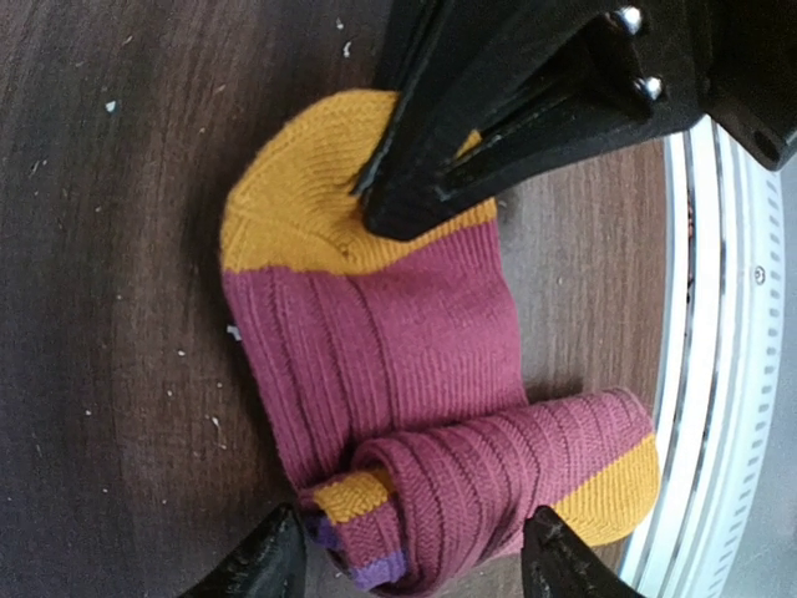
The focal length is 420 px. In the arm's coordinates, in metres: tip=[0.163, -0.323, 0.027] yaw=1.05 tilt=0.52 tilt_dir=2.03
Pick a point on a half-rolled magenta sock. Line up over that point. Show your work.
Half-rolled magenta sock: pixel (382, 343)
Where the gripper would land: (413, 529)
Offset right in the image ≈ -0.007 m
Offset up in the image ≈ 0.046 m
Image right, in the arm's axes = (cos(yaw), sin(yaw)) = (cos(1.05), sin(1.05)) = (0.498, 0.867)
Image up, in the arm's axes = (-sin(yaw), cos(yaw)) = (-0.867, 0.498)
Move = offset right * image right + offset up * image up = -0.007 * (0.498, 0.867) + 0.046 * (-0.867, 0.498) = (-0.043, 0.017) m
New position = tip + move = (0.163, -0.323) + (-0.043, 0.017) = (0.120, -0.306) m
Length of the move = sqrt((-0.043)^2 + 0.017^2) = 0.046 m
Already lined up (within 0.02 m)? 0.046 >= 0.02, so no
